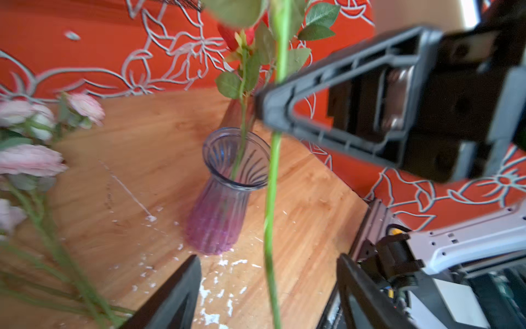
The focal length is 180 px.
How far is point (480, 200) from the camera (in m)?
0.520
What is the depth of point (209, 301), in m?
0.310
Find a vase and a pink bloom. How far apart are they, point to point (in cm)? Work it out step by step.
Vase: pixel (214, 223), depth ≈ 28.9 cm
Pink bloom: pixel (85, 104), depth ≈ 39.4 cm
Gap in the image plane ≈ 37.0 cm
Depth gap = 39.4 - 28.9 = 10.5 cm
Total distance = sqrt(gap in the image plane^2 + depth gap^2) = sqrt(37.0^2 + 10.5^2) = 38.5 cm
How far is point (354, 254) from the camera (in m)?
0.489
